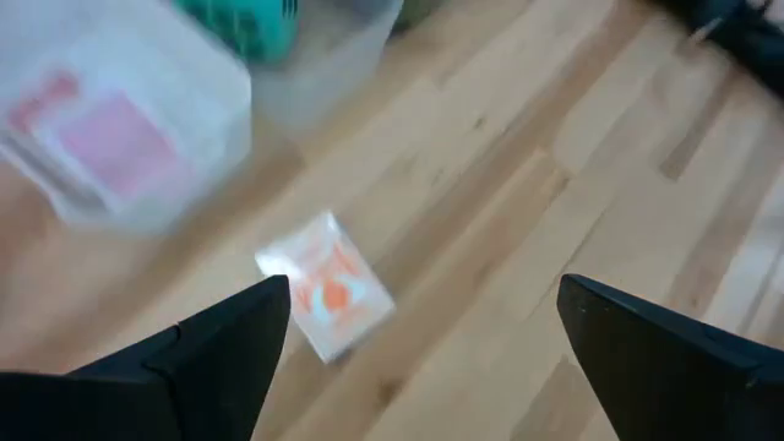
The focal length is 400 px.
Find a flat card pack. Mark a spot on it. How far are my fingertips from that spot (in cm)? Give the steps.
Where the fingertips would meet: at (431, 293), depth ~ 11.0 cm
Flat card pack: at (326, 284), depth ~ 29.0 cm
Forward = object depth - fingertip depth = 29.0 - 11.0 = 18.0 cm
Right of the fingertips ~ -6.0 cm
Down from the fingertips ~ 2.5 cm
Distance = sqrt(forward**2 + right**2 + down**2) = sqrt(18.0**2 + (-6.0)**2 + 2.5**2) = 19.1 cm
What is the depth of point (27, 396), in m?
0.038
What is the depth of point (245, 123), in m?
0.280
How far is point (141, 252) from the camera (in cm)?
28.8
